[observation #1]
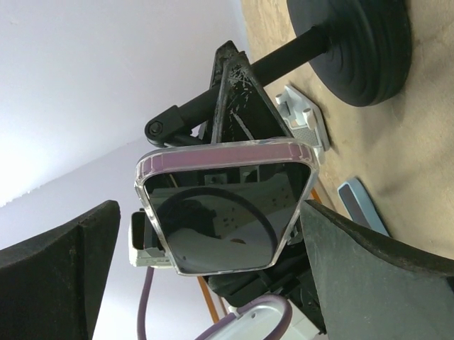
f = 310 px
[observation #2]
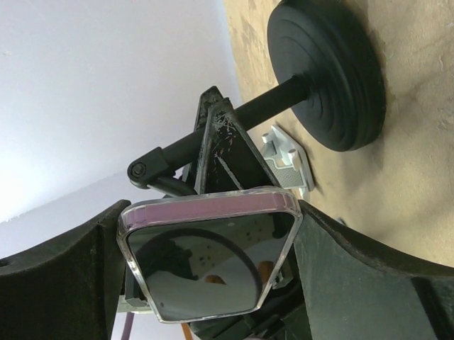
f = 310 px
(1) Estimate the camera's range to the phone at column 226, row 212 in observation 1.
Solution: The range from the camera to the phone at column 226, row 212 in observation 1 is 145 mm.
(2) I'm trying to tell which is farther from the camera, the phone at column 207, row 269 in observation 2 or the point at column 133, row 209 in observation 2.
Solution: When the phone at column 207, row 269 in observation 2 and the point at column 133, row 209 in observation 2 are compared by camera distance, the farther is the phone at column 207, row 269 in observation 2.
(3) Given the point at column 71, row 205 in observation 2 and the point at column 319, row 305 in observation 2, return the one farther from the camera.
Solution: Of the two, the point at column 71, row 205 in observation 2 and the point at column 319, row 305 in observation 2, the farther is the point at column 71, row 205 in observation 2.
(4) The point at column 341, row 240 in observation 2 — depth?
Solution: In camera coordinates, the point at column 341, row 240 in observation 2 has a depth of 94 mm.
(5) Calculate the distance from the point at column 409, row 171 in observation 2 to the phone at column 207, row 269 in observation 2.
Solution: The point at column 409, row 171 in observation 2 and the phone at column 207, row 269 in observation 2 sit about 127 mm from each other.
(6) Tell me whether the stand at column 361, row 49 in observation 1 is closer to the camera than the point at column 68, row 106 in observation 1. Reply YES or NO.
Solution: YES
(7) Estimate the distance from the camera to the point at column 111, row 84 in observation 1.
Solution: The range from the camera to the point at column 111, row 84 in observation 1 is 612 mm.
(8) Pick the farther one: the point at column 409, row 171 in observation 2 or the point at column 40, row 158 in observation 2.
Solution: Looking at the point at column 409, row 171 in observation 2 and the point at column 40, row 158 in observation 2, the one further back is the point at column 40, row 158 in observation 2.
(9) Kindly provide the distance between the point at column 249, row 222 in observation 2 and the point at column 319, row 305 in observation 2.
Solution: The distance of the point at column 249, row 222 in observation 2 from the point at column 319, row 305 in observation 2 is about 38 mm.
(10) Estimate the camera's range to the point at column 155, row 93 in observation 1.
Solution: The distance between the lens and the point at column 155, row 93 in observation 1 is 701 mm.
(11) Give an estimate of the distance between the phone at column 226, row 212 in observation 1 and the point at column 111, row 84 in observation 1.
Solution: From the phone at column 226, row 212 in observation 1 to the point at column 111, row 84 in observation 1 it is 556 mm.
